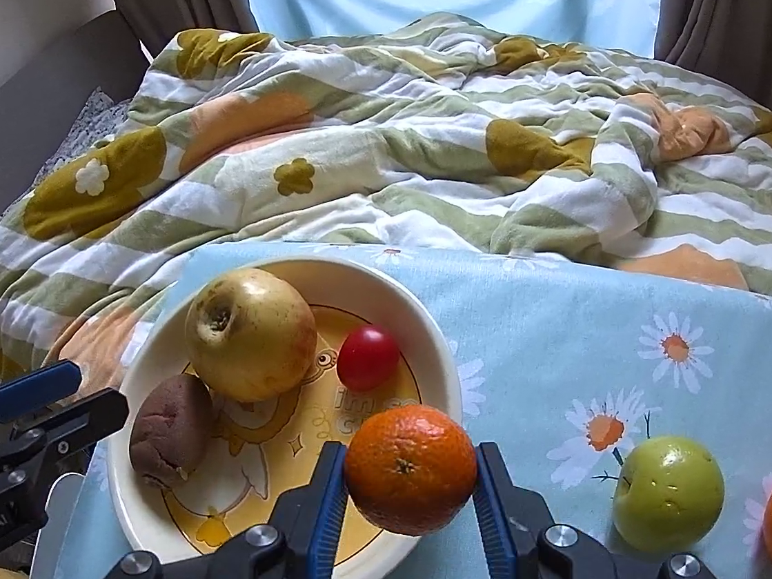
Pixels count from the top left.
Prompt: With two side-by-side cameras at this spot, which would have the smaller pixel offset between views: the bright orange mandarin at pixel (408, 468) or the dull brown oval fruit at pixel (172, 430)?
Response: the dull brown oval fruit

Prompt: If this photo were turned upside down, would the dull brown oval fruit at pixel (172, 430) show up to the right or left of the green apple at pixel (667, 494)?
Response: right

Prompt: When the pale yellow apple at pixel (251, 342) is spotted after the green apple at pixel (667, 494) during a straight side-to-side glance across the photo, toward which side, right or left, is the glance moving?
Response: left

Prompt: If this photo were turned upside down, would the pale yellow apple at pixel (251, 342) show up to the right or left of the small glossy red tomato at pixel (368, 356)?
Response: right

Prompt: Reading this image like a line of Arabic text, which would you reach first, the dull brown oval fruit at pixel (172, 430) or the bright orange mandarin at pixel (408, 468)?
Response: the bright orange mandarin

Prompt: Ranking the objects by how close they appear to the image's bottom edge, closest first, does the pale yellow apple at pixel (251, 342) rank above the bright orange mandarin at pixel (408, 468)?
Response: no

